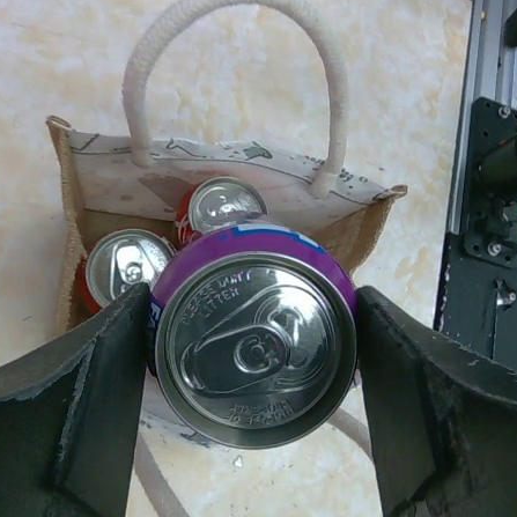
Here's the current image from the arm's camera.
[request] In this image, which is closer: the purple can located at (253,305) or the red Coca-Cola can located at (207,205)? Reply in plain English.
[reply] the purple can
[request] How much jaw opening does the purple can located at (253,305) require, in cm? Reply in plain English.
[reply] Just about 5.2cm.
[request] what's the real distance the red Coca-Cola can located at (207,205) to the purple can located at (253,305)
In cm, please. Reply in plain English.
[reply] My estimate is 18.4cm.
